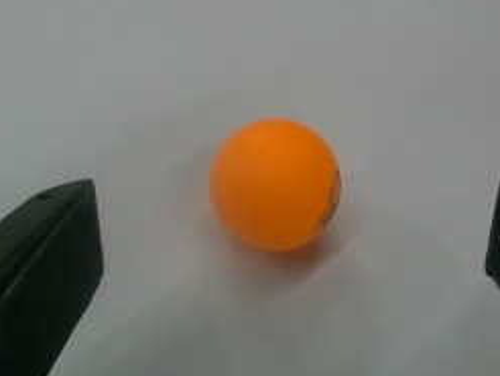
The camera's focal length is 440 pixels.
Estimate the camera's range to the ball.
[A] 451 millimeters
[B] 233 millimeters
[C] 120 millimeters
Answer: [C]
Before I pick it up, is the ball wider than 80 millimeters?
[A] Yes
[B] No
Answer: [B]
